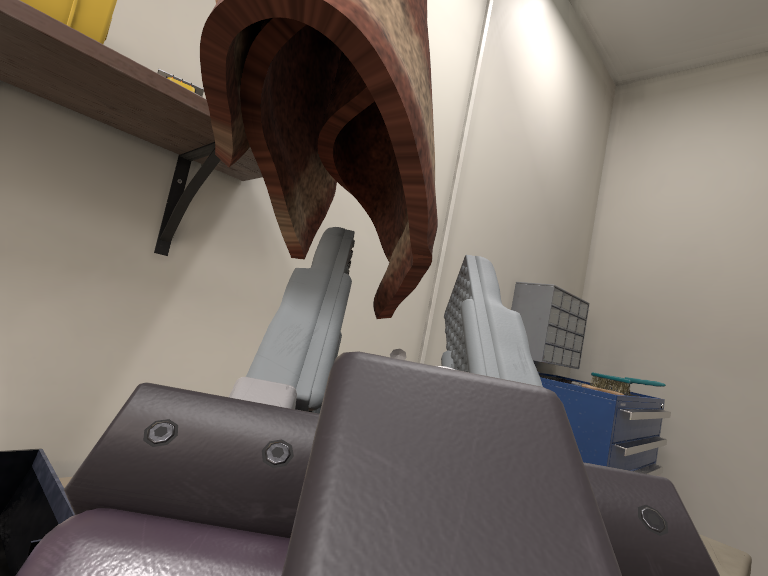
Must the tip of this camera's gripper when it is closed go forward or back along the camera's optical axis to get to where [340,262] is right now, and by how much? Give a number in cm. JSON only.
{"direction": "back", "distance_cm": 2.7}

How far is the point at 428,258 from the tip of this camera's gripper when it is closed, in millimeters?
25

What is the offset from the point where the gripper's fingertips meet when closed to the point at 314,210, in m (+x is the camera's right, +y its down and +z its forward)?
(-0.037, -0.029, 0.030)

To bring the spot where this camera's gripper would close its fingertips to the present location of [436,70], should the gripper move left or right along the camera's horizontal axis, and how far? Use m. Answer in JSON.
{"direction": "right", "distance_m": 0.152}

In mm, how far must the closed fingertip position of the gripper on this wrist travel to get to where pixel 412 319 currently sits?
1156

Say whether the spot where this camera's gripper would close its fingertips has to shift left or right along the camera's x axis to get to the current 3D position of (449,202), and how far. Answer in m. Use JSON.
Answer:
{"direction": "right", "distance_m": 0.205}

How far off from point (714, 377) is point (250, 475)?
2.310 m

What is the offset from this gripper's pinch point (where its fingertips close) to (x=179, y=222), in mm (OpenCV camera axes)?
(-378, -114, 619)

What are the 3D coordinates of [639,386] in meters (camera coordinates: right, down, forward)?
(1.204, 0.464, 2.017)

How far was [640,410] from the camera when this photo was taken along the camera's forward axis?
1445 millimetres

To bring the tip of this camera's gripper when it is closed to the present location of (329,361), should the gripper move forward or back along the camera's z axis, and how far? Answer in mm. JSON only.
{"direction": "back", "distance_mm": 60}

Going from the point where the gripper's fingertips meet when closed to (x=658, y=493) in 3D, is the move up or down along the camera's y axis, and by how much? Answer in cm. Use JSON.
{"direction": "down", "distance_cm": 4.0}

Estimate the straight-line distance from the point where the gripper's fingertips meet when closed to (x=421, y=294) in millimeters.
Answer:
1175

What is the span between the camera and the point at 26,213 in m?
0.649

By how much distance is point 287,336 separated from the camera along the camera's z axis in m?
0.100

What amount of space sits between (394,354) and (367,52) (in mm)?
65

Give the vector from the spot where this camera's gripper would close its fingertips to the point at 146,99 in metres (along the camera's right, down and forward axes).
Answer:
(-0.328, -0.250, 0.421)

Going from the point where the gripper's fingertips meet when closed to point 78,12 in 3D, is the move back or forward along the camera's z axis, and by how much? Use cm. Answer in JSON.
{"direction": "forward", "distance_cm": 36.3}

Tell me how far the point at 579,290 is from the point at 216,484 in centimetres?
242.3

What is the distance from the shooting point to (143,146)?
29.66 inches
